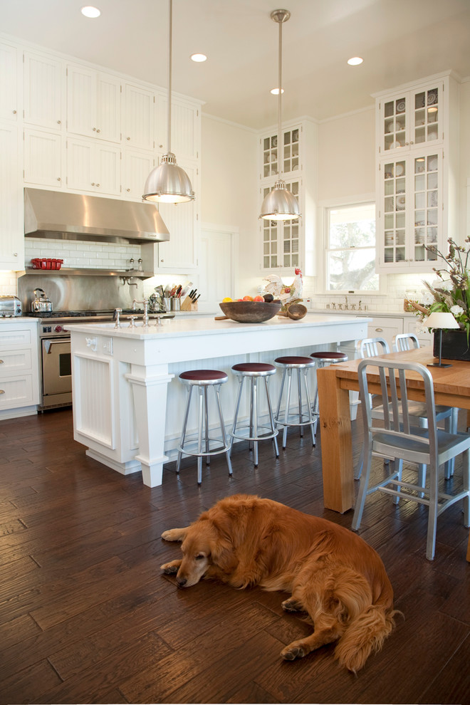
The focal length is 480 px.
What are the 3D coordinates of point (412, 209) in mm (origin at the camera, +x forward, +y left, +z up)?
(5953, -2191, 1769)

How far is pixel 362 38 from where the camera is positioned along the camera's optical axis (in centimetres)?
475

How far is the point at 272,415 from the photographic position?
3.55 m

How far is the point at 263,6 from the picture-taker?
421 cm

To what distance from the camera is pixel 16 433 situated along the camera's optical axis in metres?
4.18

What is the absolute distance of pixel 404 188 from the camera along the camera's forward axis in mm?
6016

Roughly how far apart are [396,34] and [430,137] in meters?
1.39

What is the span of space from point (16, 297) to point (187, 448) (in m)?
2.82

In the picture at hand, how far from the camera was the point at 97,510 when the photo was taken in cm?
261

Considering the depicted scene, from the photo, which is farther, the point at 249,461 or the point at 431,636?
the point at 249,461

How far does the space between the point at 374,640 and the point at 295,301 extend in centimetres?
306

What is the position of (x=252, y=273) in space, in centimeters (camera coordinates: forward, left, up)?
(788, -28, 130)

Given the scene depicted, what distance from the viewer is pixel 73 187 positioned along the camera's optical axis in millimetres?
5316

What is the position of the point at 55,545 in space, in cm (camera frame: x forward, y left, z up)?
(224, 83, -90)

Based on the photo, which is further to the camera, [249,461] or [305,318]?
[305,318]

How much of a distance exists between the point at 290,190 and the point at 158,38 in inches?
124

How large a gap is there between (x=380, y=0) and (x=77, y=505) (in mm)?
4583

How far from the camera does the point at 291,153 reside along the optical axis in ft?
24.0

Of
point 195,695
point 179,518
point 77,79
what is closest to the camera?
point 195,695

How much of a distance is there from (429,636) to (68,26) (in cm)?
546

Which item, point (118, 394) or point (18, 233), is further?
point (18, 233)

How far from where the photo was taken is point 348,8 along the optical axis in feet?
13.9

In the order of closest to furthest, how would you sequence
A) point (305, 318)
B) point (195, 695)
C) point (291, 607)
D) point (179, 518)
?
point (195, 695)
point (291, 607)
point (179, 518)
point (305, 318)
